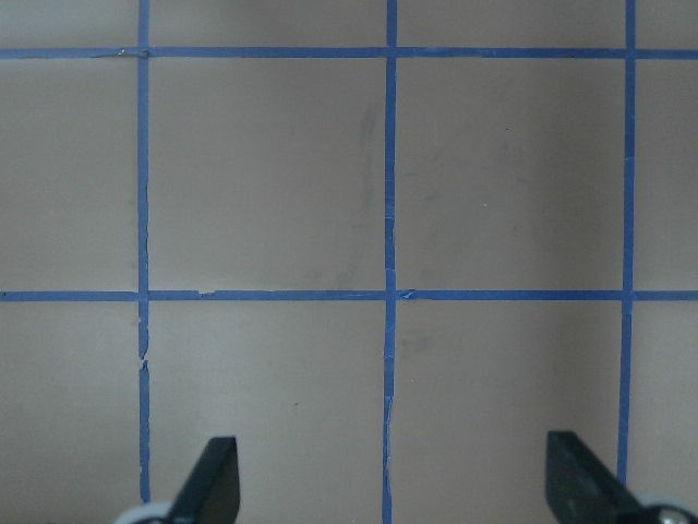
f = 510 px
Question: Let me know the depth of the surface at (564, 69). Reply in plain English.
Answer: The surface at (564, 69) appears at a camera distance of 48.9 centimeters.

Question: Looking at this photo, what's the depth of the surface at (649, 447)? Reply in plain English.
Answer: Looking through the camera, the surface at (649, 447) is about 50.8 centimeters away.

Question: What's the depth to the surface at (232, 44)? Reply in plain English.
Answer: The surface at (232, 44) sits 48.8 centimeters from the camera.

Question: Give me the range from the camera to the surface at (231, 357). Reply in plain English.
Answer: The camera is separated from the surface at (231, 357) by 50.2 centimeters.

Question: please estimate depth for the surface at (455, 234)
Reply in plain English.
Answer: The surface at (455, 234) appears at a camera distance of 49.7 centimeters.

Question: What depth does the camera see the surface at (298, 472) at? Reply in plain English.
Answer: The surface at (298, 472) lies at roughly 50.8 centimeters from the camera.

